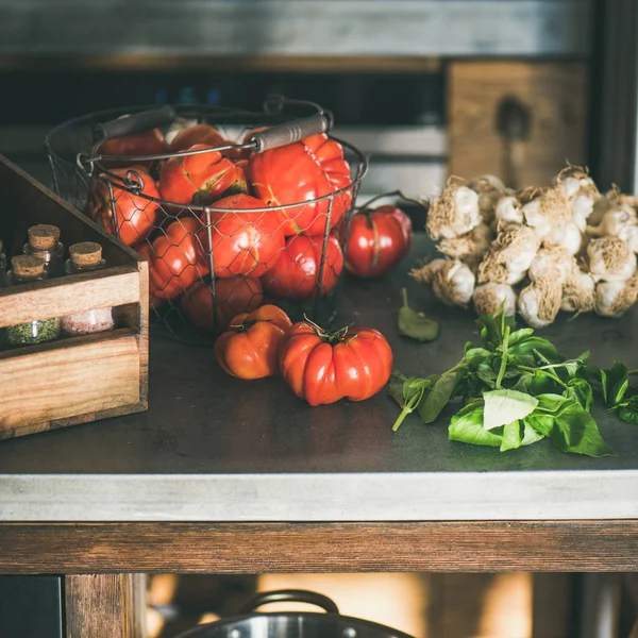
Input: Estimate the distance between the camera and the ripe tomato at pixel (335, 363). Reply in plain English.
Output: The z-distance from the camera to the ripe tomato at pixel (335, 363) is 1229 millimeters.
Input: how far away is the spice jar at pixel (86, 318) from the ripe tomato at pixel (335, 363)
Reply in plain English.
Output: A string stretched from the ripe tomato at pixel (335, 363) to the spice jar at pixel (86, 318) would measure 206 millimeters.
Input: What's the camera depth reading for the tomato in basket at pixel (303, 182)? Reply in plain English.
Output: Along the camera's viewing axis, the tomato in basket at pixel (303, 182) is 1356 millimeters out.
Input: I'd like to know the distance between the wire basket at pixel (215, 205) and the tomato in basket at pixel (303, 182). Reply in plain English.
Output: The wire basket at pixel (215, 205) and the tomato in basket at pixel (303, 182) sit about 92 millimeters from each other.
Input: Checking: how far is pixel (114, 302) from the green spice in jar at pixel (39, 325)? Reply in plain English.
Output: Pixel (114, 302) and the green spice in jar at pixel (39, 325) sit about 62 millimeters from each other.
